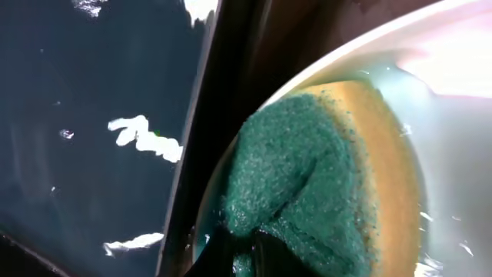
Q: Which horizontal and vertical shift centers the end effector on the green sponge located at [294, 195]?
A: 1.7 cm to the right, 1.8 cm up.
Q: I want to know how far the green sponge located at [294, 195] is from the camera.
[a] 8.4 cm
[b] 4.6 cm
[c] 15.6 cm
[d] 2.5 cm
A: [a] 8.4 cm
